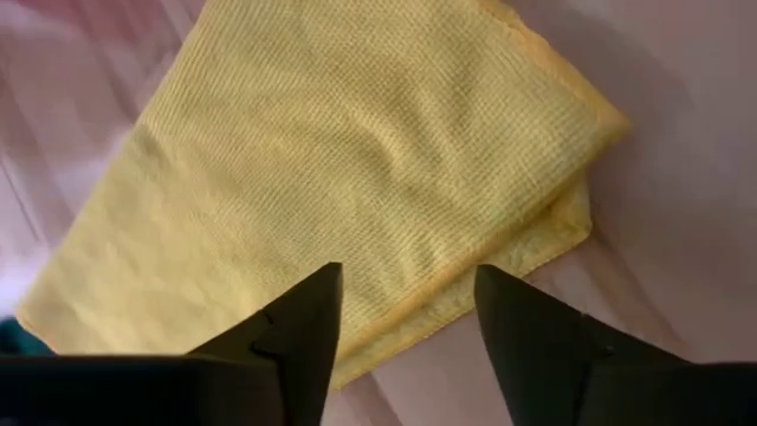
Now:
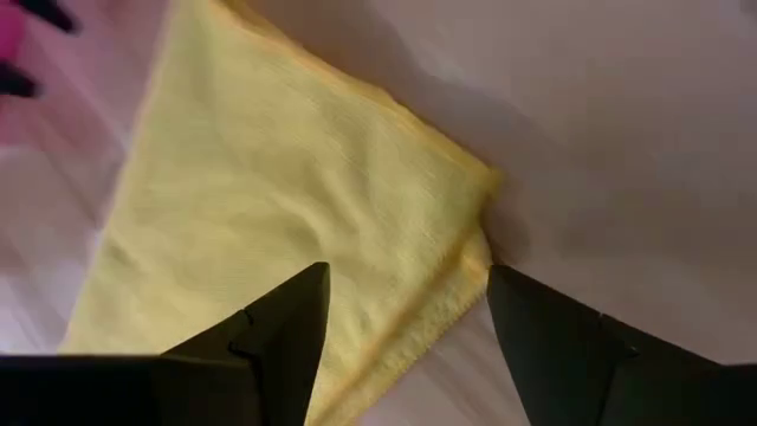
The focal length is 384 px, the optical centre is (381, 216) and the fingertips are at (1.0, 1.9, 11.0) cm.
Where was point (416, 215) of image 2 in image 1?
[520, 152]
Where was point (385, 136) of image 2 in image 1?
[501, 60]
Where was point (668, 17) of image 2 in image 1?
out of view
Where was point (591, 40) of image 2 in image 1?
out of view
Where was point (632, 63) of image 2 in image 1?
out of view
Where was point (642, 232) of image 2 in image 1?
out of view
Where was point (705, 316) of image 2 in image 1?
out of view
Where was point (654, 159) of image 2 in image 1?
out of view
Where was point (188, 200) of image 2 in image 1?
[246, 98]
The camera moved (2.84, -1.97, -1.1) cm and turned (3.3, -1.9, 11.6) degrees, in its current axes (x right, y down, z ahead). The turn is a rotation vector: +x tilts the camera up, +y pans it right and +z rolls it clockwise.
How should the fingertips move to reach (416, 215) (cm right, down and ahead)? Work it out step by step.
Same point in image 1: (520, 152)
Lens distortion: small
Without the rotation = (520, 152) rotated by (-3.3, 1.9, -11.6) degrees = (519, 146)
Disparity in x = 519 - 416 = 103 px
Pixels from centre = 519 - 381 = 138 px
Depth = (focal length · move right - pixels from centre · move ahead) / disparity = (384 · 2.84 - 138 · (-1.1)) / 103 = (1090.56 - (-151.8)) / 103 = 1242.36 / 103 = 12.1 cm
Right of the camera = (x - centre x) · depth / focal length = (416 - 381) · 12.1 / 384 = 1.1 cm
Down from the camera = (y - centre y) · depth / focal length = (215 - 216) · 12.1 / 384 = 0.0 cm
Offset = (right, down, depth) - fingertips = (1.1, 0.0, 12.1) - (1.0, 1.9, 11.0) = (0.1, -1.9, 1.1) cm
Between the fingers? no
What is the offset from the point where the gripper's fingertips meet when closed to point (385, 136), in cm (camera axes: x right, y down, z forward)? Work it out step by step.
Same point in image 1: (501, 60)
Lens distortion: small
Without the rotation = (501, 60) rotated by (-3.3, 1.9, -11.6) degrees = (481, 62)
Disparity in x = 481 - 385 = 96 px
Pixels from centre = 481 - 381 = 100 px
Depth = (focal length · move right - pixels from centre · move ahead) / disparity = (384 · 2.84 - 100 · (-1.1)) / 96 = (1090.56 - (-110)) / 96 = 1200.56 / 96 = 12.5 cm
Right of the camera = (x - centre x) · depth / focal length = (385 - 381) · 12.5 / 384 = 0.1 cm
Down from the camera = (y - centre y) · depth / focal length = (136 - 216) · 12.5 / 384 = -2.6 cm
Offset = (right, down, depth) - fingertips = (0.1, -2.6, 12.5) - (1.0, 1.9, 11.0) = (-0.9, -4.5, 1.5) cm
Between the fingers? no
